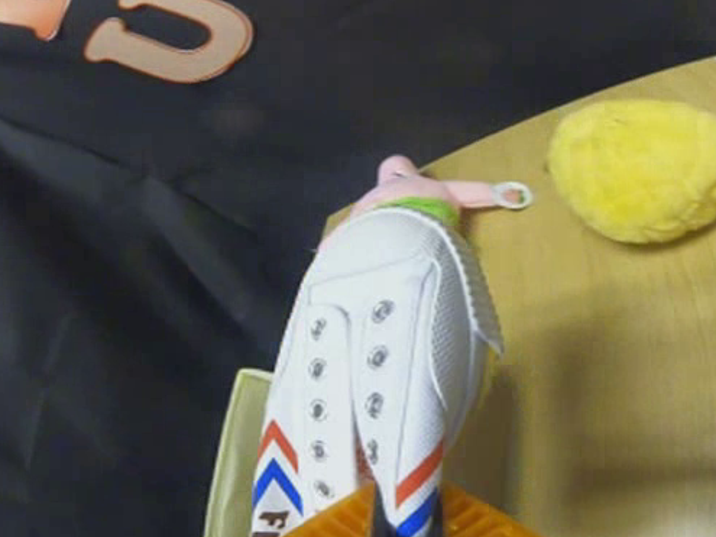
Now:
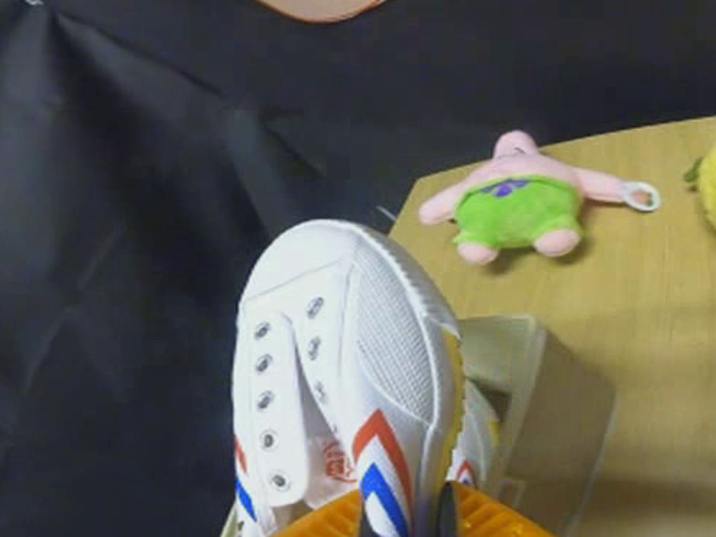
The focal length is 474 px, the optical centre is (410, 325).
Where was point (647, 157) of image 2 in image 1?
[516, 155]
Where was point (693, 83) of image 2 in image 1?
[556, 72]
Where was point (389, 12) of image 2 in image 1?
[253, 61]
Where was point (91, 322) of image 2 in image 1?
[64, 402]
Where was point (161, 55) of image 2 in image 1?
[69, 141]
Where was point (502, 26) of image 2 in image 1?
[365, 60]
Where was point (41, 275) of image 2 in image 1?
[8, 366]
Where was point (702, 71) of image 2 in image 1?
[561, 59]
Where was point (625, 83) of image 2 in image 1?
[492, 87]
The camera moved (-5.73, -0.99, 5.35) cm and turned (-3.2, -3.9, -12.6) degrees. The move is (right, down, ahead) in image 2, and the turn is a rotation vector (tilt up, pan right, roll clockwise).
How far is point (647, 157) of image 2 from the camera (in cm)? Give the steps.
Same point in image 1: (516, 155)
Lens distortion: too large to triangulate
Depth by eye ≈ 49.9 cm
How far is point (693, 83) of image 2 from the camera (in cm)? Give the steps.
Same point in image 1: (556, 72)
Lens distortion: too large to triangulate
Depth by eye ≈ 54.6 cm
